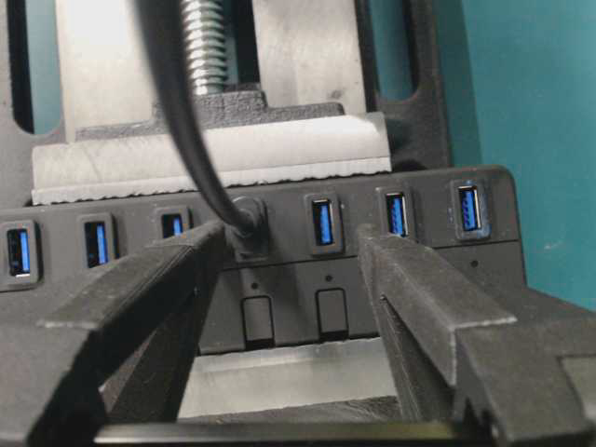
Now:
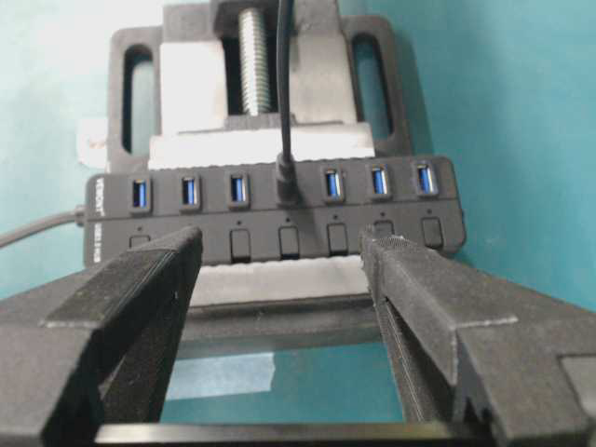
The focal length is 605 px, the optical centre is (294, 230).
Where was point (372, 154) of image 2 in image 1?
[387, 167]
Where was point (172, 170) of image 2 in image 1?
[71, 206]
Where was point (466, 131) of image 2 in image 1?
[524, 78]
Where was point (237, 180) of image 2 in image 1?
[173, 219]
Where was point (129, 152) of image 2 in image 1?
[29, 130]
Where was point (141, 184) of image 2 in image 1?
[22, 233]
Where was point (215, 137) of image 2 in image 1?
[137, 143]
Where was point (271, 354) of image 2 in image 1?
hidden
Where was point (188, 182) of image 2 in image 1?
[96, 225]
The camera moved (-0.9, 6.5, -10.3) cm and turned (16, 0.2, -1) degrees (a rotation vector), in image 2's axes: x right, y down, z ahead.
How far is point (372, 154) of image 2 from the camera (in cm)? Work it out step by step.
Same point in image 1: (387, 167)
Lens distortion: small
Without the rotation = (387, 167) rotated by (-16, -0.2, 1) degrees = (385, 339)
Disparity in y = 339 - 154 = 185 px
Pixels from centre = 339 - 230 = 109 px
Depth = (focal length * move down - pixels from centre * move ahead) / disparity = (605 * 6.5 - 109 * (-10.3)) / 185 = (3932.5 - (-1122.7)) / 185 = 5055.2 / 185 = 27.3 cm
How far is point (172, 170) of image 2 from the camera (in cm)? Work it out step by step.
Same point in image 1: (71, 206)
Lens distortion: small
Without the rotation = (71, 206) rotated by (-16, -0.2, 1) degrees = (61, 374)
Disparity in y = 374 - 170 = 204 px
Pixels from centre = 374 - 230 = 144 px
Depth = (focal length * move down - pixels from centre * move ahead) / disparity = (605 * 6.5 - 144 * (-10.3)) / 204 = (3932.5 - (-1483.2)) / 204 = 5415.7 / 204 = 26.5 cm
